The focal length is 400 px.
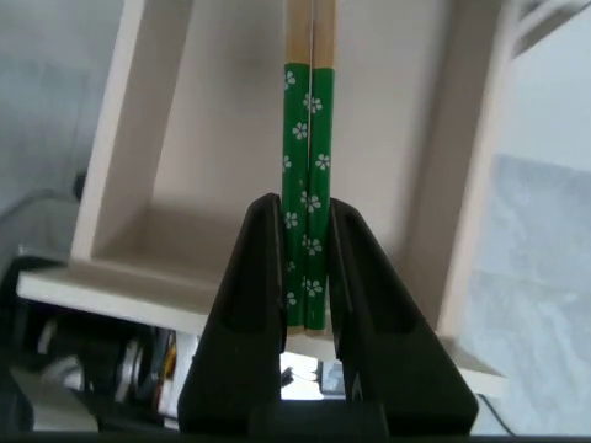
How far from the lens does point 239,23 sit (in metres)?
0.496

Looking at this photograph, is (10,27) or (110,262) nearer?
(110,262)

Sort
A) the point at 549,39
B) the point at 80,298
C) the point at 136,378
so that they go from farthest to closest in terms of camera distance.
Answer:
the point at 136,378, the point at 549,39, the point at 80,298

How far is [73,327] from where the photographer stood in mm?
675

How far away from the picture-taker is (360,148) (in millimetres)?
507

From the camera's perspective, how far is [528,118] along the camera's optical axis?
681 millimetres

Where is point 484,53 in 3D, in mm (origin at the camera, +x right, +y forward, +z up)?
(183, 400, 164)

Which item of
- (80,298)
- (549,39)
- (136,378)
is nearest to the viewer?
(80,298)

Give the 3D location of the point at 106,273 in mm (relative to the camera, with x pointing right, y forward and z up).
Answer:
(-172, 356, -48)

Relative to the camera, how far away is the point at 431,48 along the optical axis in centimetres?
51.5

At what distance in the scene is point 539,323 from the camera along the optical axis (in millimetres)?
926

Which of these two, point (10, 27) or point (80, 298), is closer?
point (80, 298)

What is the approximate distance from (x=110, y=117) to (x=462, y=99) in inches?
13.86

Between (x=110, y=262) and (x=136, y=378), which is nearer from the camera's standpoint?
(x=110, y=262)

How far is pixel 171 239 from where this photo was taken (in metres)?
0.493

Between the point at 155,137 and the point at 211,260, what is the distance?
0.161 meters

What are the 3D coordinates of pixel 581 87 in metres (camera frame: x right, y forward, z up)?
(0.371, 0.540, 0.174)

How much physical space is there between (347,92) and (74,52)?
1.566 ft

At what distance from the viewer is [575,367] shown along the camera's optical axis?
0.933 metres

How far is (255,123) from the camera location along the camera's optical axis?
0.498 meters

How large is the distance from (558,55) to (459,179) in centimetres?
20.4

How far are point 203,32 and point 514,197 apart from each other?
0.727 metres

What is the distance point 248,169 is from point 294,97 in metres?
0.381
